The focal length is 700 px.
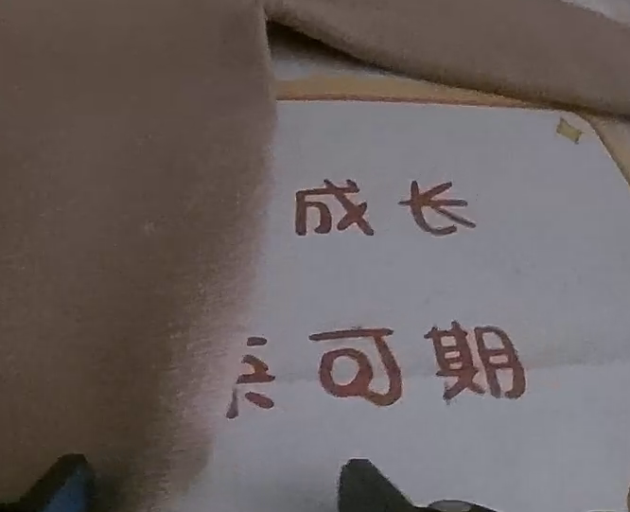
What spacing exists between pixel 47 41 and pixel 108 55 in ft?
0.099

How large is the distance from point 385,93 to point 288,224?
0.093m

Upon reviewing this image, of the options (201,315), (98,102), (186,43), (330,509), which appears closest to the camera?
(330,509)

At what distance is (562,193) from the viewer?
26.5cm

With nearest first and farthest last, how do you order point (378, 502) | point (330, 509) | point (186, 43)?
point (378, 502) < point (330, 509) < point (186, 43)

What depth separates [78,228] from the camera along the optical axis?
0.210m

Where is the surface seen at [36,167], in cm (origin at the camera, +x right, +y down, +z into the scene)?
(-9.4, -3.1, 22.6)

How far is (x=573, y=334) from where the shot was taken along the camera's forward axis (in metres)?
0.217

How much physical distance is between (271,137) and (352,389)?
9.9 centimetres

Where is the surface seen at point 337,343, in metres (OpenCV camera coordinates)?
(0.007, 0.025, 0.203)

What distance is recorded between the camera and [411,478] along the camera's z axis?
177 millimetres

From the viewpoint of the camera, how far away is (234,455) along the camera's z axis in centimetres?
17.5

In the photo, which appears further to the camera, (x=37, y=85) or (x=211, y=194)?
(x=37, y=85)

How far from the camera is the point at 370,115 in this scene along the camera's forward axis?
0.923 ft

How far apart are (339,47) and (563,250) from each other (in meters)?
0.133

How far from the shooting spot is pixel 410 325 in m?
0.211

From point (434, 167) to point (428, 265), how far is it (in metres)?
0.051

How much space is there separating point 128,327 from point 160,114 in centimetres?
9.5

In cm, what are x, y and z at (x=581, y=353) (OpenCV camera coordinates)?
(8.5, 2.9, 21.2)

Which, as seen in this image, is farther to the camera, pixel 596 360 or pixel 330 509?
pixel 596 360

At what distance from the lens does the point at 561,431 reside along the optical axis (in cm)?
19.2

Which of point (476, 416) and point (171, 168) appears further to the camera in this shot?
point (171, 168)

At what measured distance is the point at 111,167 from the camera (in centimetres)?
22.9
